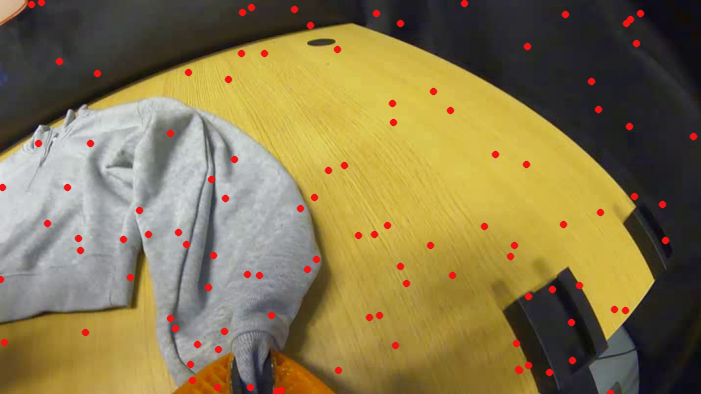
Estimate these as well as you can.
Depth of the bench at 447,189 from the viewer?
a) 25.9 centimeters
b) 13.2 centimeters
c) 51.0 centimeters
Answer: a) 25.9 centimeters
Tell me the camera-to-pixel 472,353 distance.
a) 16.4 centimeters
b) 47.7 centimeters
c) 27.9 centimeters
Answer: a) 16.4 centimeters
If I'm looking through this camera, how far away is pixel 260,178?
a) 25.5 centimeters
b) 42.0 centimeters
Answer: a) 25.5 centimeters
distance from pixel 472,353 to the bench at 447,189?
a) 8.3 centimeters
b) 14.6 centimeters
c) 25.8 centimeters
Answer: b) 14.6 centimeters
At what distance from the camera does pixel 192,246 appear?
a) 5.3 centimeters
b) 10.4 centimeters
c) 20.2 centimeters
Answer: c) 20.2 centimeters
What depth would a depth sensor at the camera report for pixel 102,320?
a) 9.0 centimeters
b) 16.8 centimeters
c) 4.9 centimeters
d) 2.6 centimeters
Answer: b) 16.8 centimeters
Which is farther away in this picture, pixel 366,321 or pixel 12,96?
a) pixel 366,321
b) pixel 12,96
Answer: b) pixel 12,96
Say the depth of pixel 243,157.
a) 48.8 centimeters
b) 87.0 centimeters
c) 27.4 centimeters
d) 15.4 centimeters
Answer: c) 27.4 centimeters
